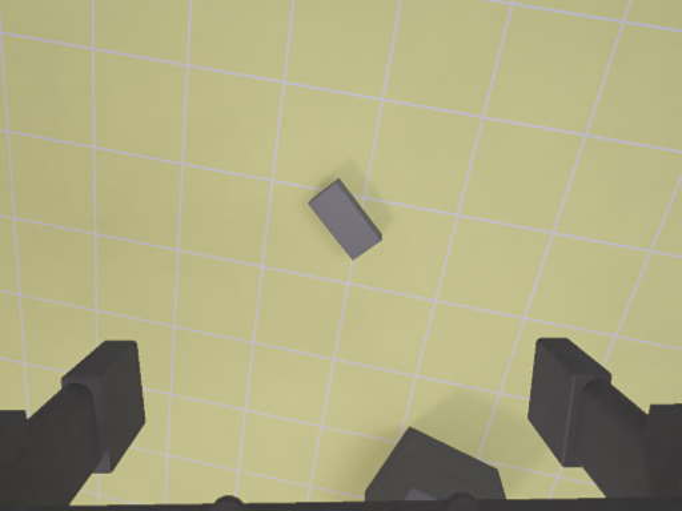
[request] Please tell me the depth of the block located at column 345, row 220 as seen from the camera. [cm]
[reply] I'd say 22.8 centimetres.
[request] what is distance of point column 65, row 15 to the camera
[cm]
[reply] 22.4 centimetres or so.
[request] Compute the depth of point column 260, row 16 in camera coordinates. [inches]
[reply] The camera is 8.5 inches from point column 260, row 16.
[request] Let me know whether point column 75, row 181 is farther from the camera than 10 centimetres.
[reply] yes
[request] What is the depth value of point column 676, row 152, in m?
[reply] I'd say 0.214 metres.
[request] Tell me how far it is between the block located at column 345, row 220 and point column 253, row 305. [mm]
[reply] Best guess: 79 millimetres.
